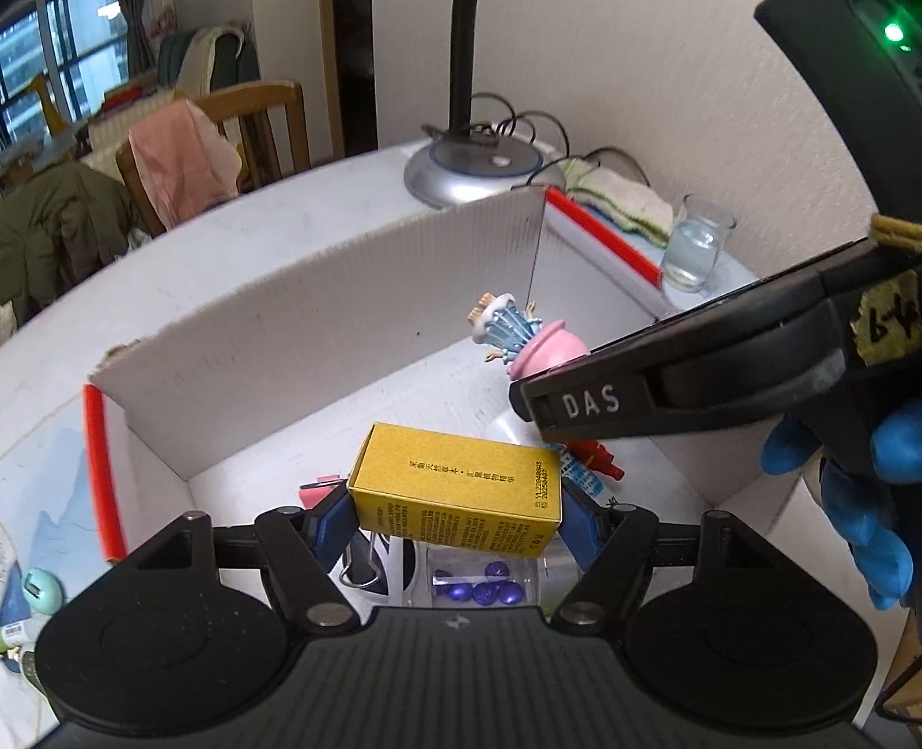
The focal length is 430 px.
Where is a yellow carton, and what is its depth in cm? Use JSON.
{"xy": [418, 484], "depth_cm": 12.8}
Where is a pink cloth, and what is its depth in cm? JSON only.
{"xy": [187, 167], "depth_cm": 72.6}
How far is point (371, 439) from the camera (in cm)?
14.0
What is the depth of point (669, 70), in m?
0.373
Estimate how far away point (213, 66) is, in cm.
117.6
